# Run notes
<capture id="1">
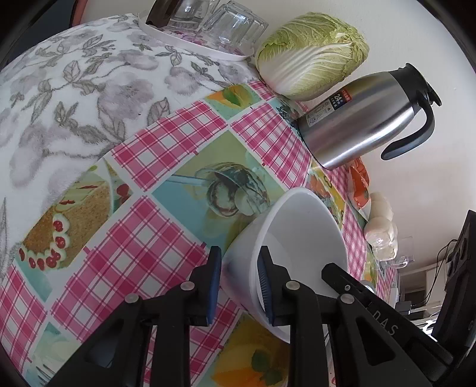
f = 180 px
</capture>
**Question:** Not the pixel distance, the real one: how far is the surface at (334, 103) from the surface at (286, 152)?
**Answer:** 0.135 meters

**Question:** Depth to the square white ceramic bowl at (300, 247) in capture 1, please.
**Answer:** 0.165 meters

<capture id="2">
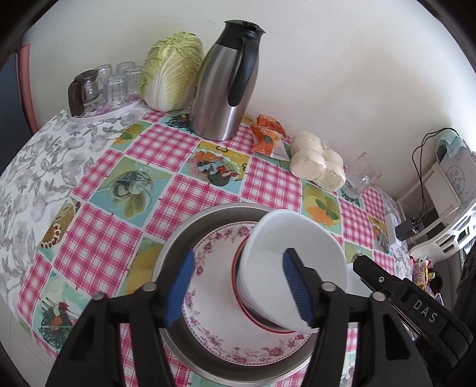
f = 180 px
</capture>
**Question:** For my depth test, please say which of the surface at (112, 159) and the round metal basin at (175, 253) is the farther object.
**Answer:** The surface at (112, 159)

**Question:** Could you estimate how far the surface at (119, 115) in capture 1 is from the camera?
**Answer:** 0.127 meters

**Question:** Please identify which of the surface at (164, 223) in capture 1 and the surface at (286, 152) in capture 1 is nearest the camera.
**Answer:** The surface at (164, 223) in capture 1

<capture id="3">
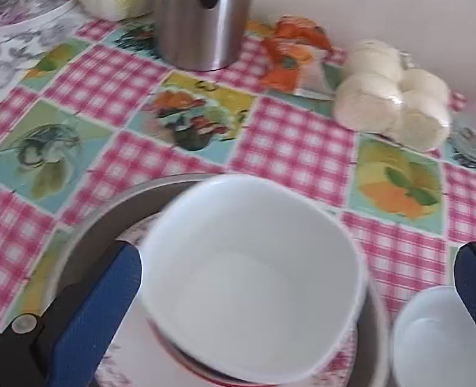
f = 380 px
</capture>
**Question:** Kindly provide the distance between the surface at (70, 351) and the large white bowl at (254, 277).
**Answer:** 0.179 meters

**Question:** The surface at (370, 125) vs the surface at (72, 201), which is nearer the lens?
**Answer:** The surface at (72, 201)

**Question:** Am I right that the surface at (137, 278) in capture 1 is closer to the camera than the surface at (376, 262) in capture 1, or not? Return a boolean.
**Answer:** True

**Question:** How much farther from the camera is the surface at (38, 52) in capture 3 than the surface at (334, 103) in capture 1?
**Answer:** 0.205 meters

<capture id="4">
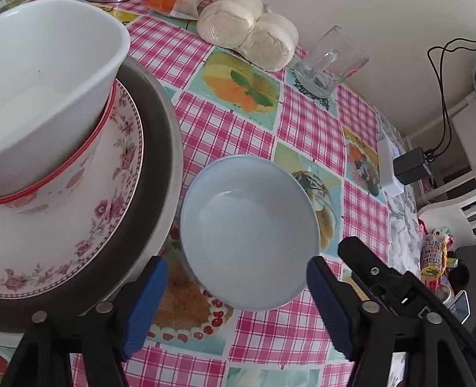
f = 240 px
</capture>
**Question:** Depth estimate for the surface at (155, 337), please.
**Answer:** 0.153 meters

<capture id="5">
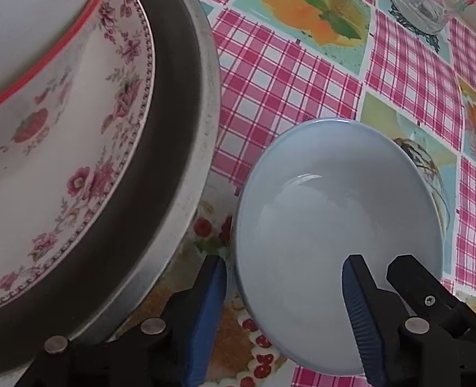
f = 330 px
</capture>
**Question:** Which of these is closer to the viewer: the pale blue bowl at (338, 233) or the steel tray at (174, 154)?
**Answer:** The steel tray

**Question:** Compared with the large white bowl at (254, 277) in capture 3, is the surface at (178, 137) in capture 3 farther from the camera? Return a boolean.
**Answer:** True

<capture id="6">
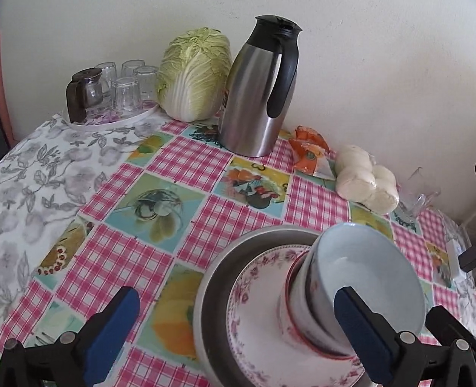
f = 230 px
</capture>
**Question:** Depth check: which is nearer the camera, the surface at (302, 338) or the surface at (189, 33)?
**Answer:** The surface at (302, 338)

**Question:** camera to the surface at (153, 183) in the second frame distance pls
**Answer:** 0.290 meters

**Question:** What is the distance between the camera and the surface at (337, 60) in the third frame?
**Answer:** 0.512 meters

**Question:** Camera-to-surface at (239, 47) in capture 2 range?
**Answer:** 0.238 meters

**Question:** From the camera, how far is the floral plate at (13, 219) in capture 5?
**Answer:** 0.108 meters

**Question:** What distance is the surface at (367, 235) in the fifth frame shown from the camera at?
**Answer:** 0.169 meters

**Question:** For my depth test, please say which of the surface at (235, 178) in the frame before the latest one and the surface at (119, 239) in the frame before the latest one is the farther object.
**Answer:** The surface at (235, 178) in the frame before the latest one

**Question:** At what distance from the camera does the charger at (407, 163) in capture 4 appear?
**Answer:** 0.341 meters

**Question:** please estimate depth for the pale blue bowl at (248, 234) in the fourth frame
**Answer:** 0.193 meters

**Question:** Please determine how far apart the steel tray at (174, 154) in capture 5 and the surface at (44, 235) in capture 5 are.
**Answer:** 0.057 meters

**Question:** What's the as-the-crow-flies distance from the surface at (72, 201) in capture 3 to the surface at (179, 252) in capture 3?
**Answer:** 0.169 meters

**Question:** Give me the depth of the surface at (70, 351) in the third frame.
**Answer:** 0.075 meters

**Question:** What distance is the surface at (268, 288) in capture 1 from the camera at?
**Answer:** 0.078 meters

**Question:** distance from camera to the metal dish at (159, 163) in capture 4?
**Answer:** 0.143 meters

